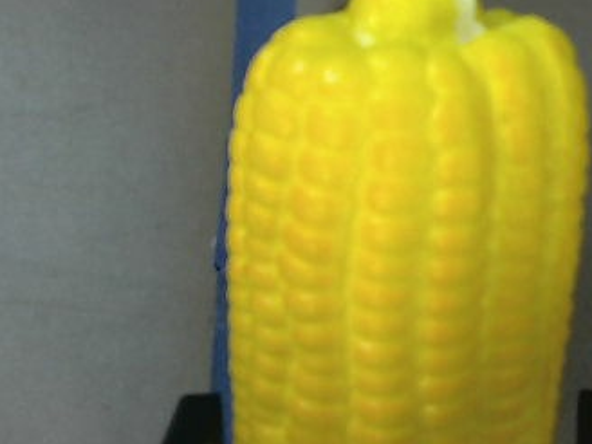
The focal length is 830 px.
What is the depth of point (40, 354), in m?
0.16
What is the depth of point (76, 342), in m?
0.16
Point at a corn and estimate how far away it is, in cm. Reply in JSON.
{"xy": [410, 150], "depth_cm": 9.7}
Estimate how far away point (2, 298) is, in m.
0.15
